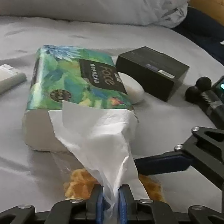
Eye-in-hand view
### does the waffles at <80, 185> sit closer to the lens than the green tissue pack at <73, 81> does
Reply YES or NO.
YES

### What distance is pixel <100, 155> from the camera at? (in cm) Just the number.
15

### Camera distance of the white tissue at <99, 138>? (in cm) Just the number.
16

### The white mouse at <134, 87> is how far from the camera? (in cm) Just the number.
33

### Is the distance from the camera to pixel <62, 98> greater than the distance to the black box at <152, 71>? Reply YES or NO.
NO

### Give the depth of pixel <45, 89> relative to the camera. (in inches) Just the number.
8

